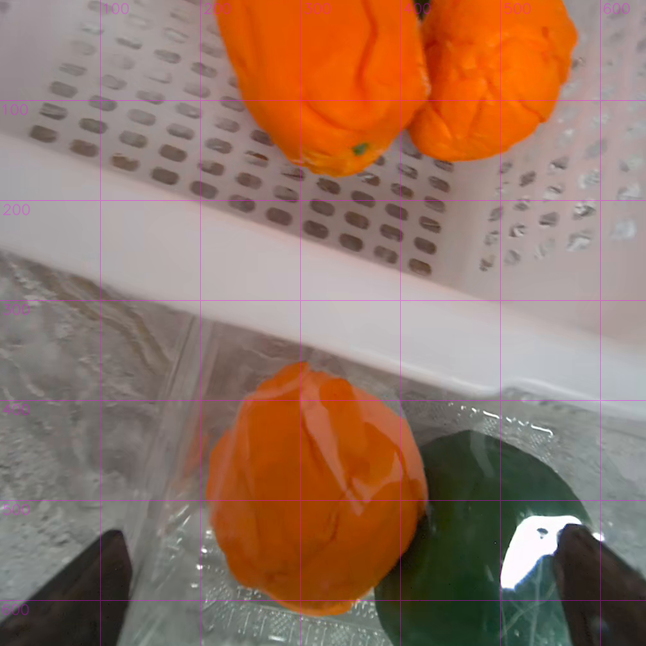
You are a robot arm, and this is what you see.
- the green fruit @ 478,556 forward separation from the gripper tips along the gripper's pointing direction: 1 centimeter
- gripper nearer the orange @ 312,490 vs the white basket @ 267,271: the orange
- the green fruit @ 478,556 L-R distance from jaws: 3 centimeters right
